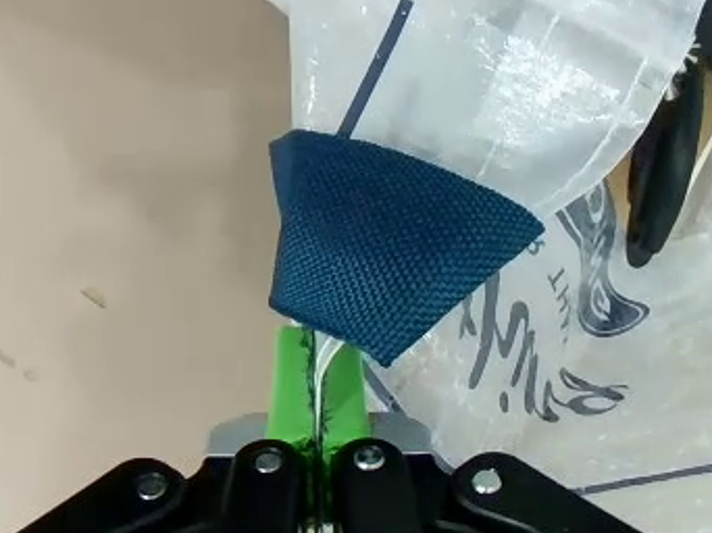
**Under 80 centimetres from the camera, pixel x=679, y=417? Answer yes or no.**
Yes

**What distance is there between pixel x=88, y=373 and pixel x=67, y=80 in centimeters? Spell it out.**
Fourteen centimetres

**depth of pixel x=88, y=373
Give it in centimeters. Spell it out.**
Thirty-five centimetres

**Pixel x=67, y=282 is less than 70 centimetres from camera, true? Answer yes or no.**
Yes

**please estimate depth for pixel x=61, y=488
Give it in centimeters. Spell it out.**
Thirty-six centimetres

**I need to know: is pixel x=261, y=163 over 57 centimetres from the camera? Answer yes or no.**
No

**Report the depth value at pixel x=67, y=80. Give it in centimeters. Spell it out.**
Thirty-three centimetres

